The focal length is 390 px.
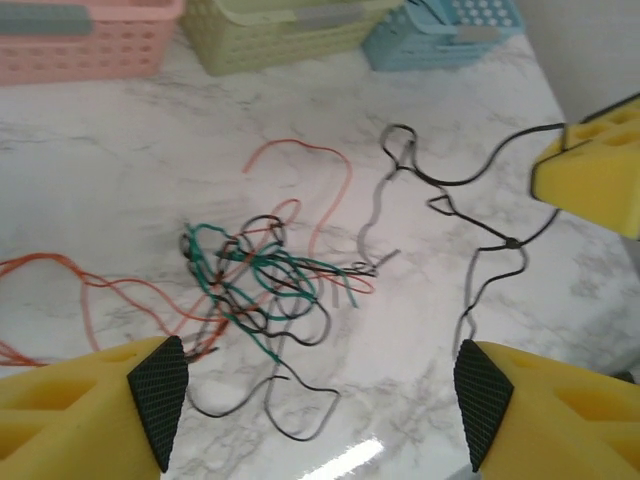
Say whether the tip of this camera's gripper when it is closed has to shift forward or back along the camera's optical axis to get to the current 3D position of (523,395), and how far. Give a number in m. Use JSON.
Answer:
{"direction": "back", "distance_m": 0.028}

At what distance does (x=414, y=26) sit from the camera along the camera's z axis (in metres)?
0.40

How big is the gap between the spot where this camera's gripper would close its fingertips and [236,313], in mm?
223

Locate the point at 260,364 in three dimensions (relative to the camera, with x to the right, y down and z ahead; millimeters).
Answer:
(-45, 98, 306)

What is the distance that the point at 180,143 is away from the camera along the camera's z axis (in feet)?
1.09

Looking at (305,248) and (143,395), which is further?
(305,248)

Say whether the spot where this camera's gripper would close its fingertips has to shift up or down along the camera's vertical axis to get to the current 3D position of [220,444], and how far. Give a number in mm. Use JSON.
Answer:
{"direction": "down", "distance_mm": 117}

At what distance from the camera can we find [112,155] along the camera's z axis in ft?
1.00

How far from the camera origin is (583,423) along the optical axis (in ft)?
0.20

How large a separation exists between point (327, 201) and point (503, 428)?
31.9cm

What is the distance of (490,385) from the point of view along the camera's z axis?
78mm

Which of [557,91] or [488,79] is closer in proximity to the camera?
[488,79]

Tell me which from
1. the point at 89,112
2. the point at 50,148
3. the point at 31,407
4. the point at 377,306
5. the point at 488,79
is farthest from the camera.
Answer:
the point at 488,79

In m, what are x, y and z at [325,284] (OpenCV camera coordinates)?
(0.007, 0.041, 0.352)

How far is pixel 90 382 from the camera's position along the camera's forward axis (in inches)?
2.79

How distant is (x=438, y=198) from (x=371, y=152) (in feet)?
0.32

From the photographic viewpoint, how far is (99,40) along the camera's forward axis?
27.3 cm

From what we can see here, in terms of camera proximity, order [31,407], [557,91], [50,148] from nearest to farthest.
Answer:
1. [31,407]
2. [50,148]
3. [557,91]

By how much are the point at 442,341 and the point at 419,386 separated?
0.05 m

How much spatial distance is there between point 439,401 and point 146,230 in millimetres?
302

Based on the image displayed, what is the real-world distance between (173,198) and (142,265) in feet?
0.20

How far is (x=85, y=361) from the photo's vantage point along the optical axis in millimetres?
77

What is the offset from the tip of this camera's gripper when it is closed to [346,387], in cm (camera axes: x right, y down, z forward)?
(2.3, 9.6, 23.5)

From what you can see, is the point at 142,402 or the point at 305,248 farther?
the point at 305,248

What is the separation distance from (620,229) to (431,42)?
373 mm

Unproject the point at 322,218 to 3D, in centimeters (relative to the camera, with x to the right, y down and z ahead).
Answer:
(0.4, -2.0, 37.2)

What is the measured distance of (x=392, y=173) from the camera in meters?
0.43
